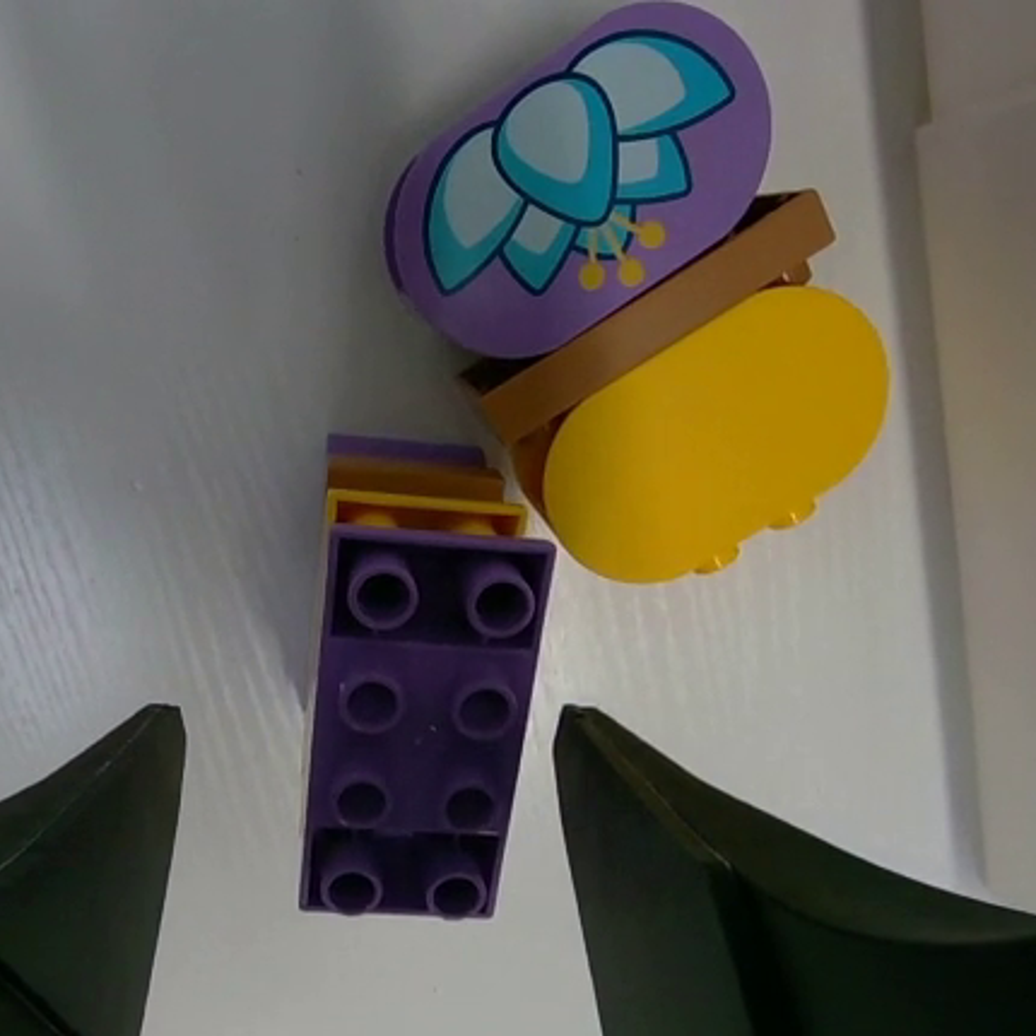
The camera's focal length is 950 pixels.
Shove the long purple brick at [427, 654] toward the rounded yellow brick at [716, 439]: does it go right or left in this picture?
right
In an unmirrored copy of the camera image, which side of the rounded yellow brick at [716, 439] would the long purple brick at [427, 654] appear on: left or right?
left
